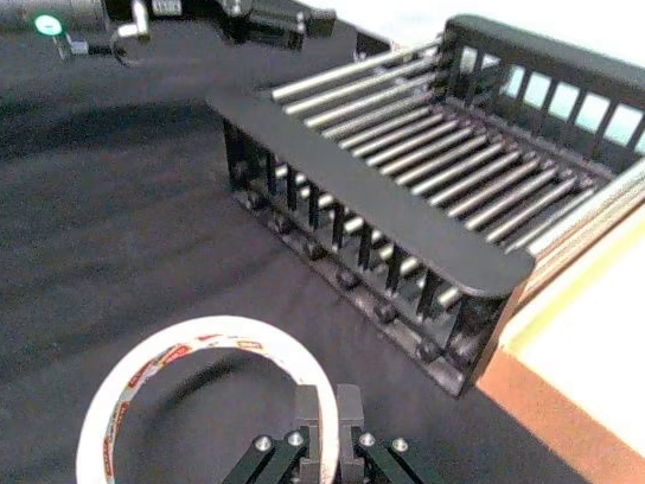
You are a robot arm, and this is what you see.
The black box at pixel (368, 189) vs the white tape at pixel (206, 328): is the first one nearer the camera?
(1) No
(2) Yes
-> (1)
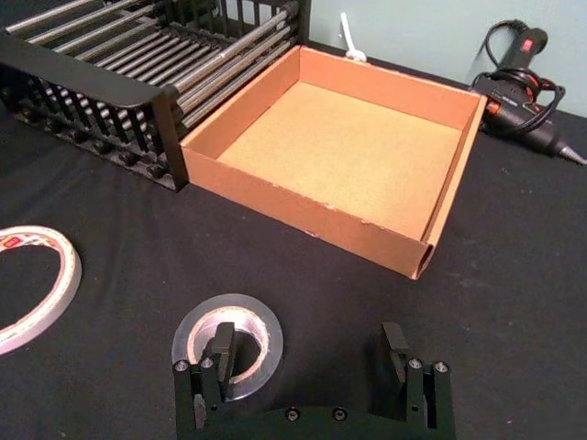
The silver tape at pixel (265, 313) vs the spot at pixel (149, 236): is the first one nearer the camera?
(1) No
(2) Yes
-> (2)
